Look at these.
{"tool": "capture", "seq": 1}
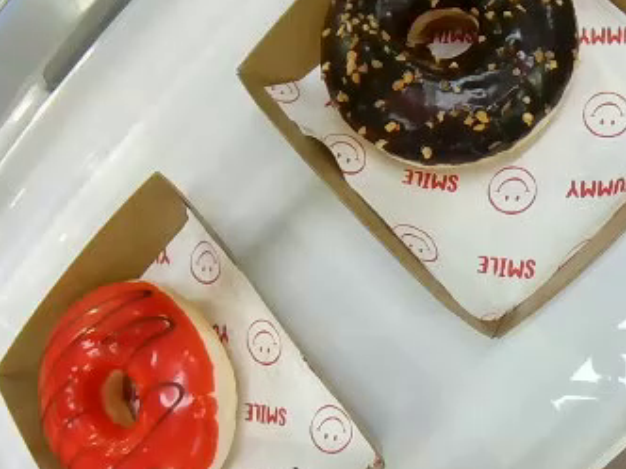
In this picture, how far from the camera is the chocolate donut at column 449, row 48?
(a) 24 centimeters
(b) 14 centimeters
a
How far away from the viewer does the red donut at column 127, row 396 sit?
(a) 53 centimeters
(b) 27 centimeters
b
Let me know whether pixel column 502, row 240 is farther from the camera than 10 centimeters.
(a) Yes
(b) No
a
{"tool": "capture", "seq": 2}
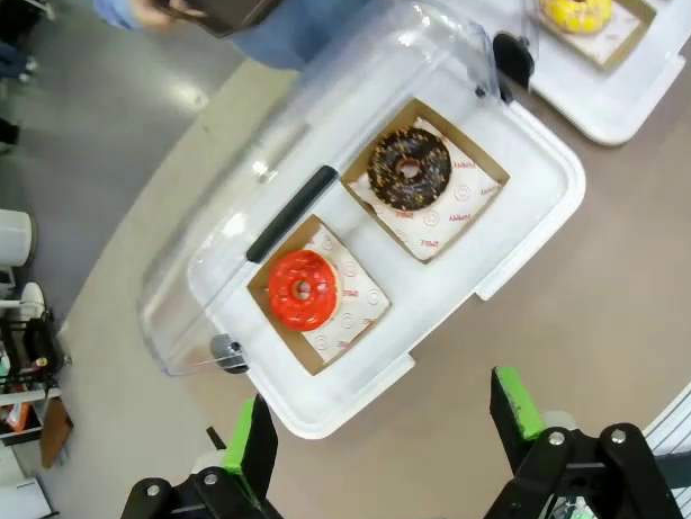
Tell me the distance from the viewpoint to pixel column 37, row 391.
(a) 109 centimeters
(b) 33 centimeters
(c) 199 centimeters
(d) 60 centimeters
c
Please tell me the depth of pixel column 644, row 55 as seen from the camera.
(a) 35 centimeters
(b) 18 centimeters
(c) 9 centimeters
a
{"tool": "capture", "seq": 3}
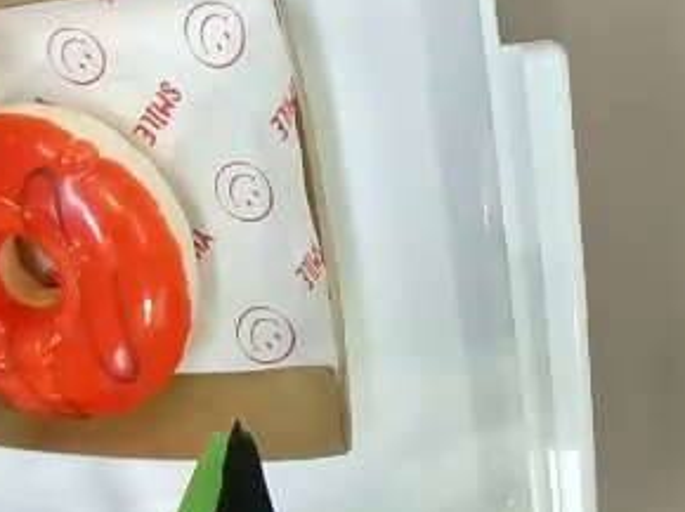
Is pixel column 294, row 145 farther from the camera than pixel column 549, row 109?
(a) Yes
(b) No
a
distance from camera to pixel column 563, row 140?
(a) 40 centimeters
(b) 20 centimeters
b
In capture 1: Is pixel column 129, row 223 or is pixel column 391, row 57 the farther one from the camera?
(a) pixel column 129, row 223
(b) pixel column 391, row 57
a
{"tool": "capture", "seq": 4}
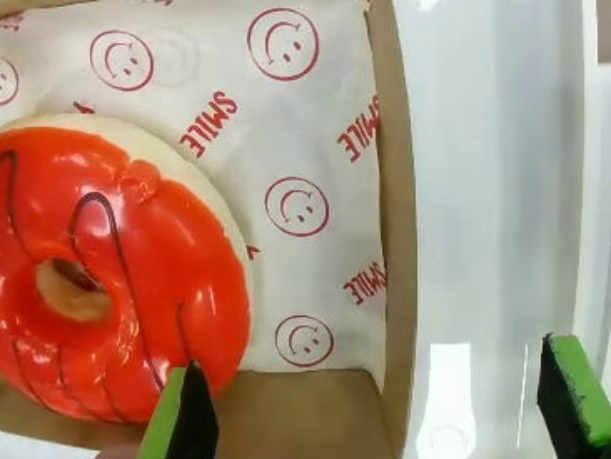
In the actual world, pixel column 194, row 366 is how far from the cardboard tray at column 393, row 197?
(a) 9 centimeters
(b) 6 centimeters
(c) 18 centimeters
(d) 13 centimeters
b
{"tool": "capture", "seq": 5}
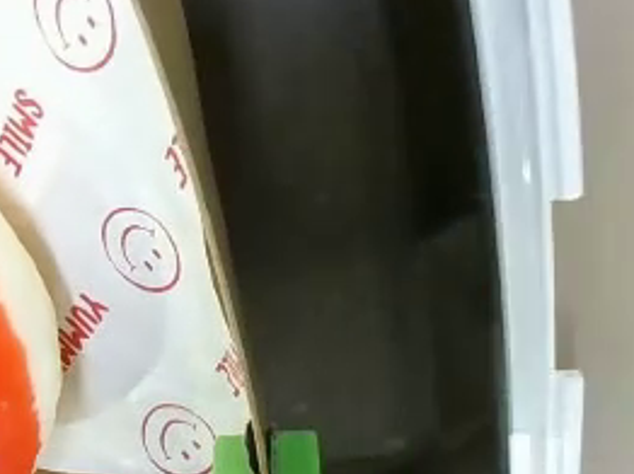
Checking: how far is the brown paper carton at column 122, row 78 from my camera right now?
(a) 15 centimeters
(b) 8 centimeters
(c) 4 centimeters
a
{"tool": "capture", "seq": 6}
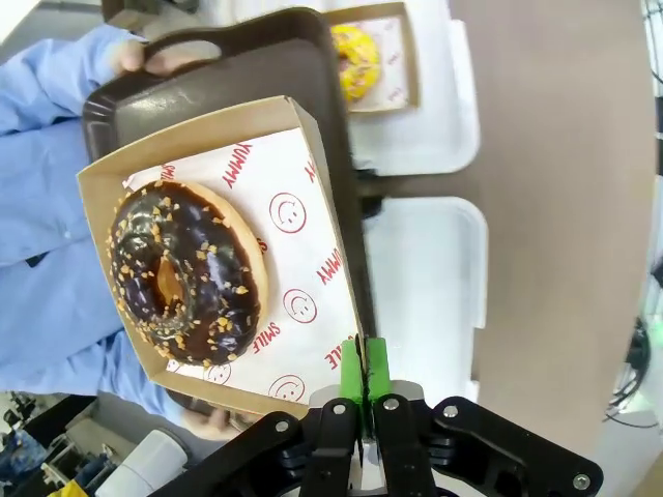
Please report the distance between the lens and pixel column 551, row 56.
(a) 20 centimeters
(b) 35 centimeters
b
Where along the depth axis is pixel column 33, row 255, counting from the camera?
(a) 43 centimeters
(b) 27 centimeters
a
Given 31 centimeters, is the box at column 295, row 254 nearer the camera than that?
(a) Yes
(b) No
a
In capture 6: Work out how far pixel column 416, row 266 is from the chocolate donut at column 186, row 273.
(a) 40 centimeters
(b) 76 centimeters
a
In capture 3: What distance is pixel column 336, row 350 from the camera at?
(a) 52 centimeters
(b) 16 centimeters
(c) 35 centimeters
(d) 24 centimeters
d
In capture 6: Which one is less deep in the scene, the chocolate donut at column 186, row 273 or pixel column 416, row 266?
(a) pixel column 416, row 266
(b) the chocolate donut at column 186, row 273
b
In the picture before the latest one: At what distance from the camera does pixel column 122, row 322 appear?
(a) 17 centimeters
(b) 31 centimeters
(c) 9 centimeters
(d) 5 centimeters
a
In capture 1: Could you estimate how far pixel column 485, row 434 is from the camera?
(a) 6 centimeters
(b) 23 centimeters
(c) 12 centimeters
b
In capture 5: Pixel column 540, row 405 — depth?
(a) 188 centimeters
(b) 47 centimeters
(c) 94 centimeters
b
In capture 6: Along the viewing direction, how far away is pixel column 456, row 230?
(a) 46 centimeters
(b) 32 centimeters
a
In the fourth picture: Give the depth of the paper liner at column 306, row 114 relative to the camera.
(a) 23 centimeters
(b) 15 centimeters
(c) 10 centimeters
b
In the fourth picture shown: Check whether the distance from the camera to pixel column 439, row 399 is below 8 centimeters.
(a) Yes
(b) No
b
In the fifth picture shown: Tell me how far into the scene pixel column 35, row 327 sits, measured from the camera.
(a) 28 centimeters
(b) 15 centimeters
b
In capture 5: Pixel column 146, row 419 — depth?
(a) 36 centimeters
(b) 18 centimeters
b
